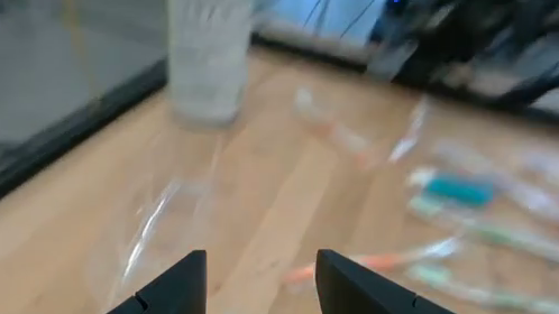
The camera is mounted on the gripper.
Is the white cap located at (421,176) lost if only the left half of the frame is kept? yes
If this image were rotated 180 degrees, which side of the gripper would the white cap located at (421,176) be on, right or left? left
